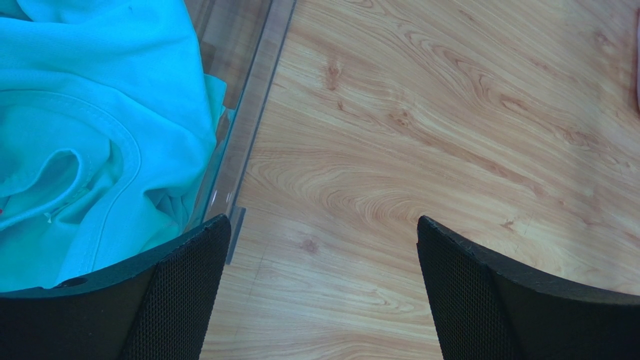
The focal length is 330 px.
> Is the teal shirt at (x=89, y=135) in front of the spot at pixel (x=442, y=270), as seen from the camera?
no
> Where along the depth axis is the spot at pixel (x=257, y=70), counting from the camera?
That's 29.8 centimetres.
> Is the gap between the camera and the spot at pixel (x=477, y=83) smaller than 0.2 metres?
no
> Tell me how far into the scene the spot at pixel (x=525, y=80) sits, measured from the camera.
Around 43.9 centimetres.
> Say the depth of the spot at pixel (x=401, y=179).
About 34.7 centimetres from the camera.
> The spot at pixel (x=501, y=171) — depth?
Roughly 40.6 centimetres from the viewpoint.
